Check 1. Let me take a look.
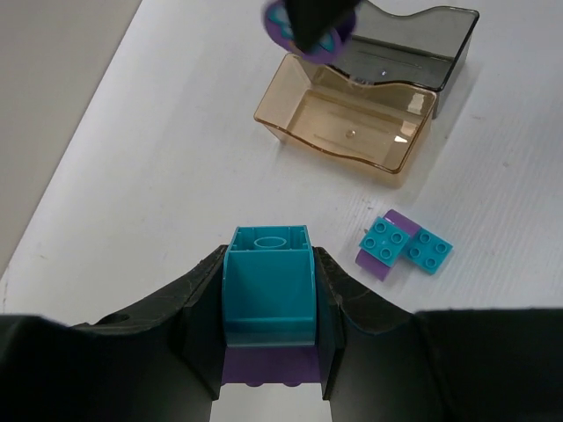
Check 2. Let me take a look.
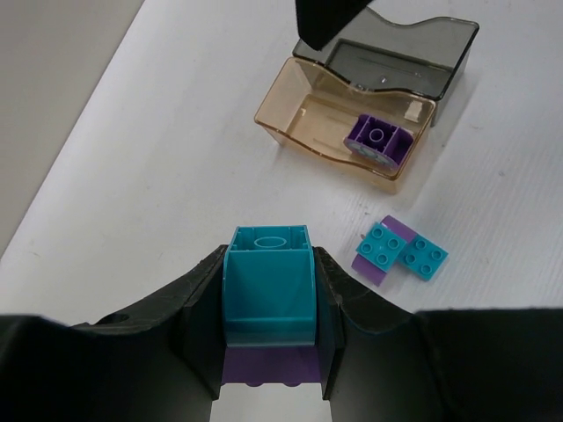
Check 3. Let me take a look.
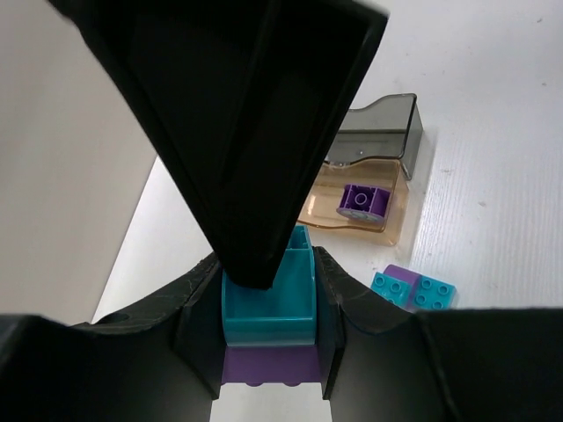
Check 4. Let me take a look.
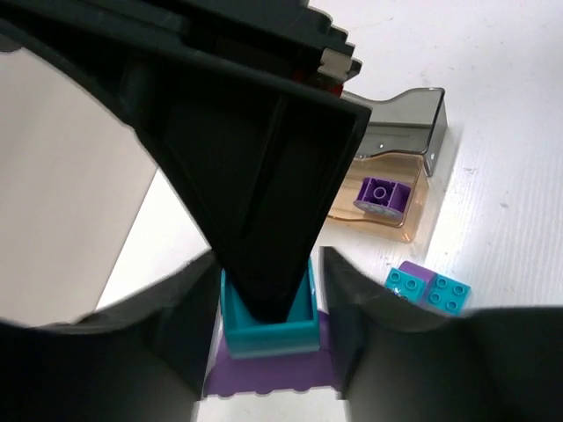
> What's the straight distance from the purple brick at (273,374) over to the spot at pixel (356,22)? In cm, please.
56.9 cm
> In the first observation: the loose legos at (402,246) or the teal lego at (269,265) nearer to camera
the teal lego
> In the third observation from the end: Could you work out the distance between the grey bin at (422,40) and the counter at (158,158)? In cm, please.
35.2 cm
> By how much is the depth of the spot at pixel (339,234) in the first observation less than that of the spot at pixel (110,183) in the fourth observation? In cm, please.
23.2 cm
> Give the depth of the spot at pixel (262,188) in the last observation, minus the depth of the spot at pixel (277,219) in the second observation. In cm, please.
-28.7 cm
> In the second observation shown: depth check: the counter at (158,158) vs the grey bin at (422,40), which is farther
the counter
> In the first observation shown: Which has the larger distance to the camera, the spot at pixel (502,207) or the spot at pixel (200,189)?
the spot at pixel (200,189)
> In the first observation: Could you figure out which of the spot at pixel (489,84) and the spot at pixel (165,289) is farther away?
the spot at pixel (489,84)
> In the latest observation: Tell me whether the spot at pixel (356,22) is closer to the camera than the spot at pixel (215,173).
no
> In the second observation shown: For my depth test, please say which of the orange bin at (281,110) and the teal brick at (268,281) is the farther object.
the orange bin
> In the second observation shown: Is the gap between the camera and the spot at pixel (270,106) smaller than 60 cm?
yes
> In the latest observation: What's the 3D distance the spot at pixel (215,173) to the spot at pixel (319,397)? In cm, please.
34.5 cm
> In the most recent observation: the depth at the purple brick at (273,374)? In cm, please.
13.3 cm
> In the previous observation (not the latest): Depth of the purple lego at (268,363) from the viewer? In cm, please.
12.2 cm
